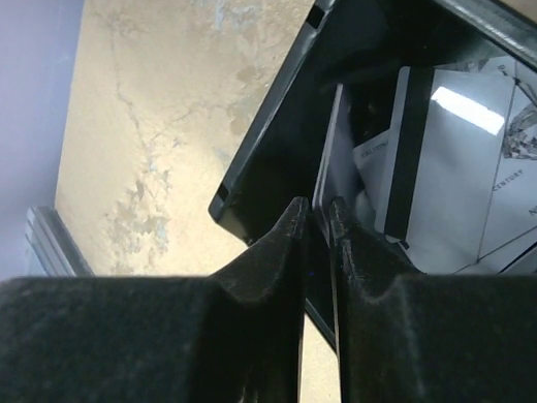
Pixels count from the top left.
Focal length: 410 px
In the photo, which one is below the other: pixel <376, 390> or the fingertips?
Pixel <376, 390> appears below the fingertips in the photo.

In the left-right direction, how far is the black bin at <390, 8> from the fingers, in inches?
Should be 1.1 in right.

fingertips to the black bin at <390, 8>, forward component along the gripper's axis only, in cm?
The black bin at <390, 8> is 5.9 cm ahead.

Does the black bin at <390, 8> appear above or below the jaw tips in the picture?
In the picture, the black bin at <390, 8> is above the jaw tips.

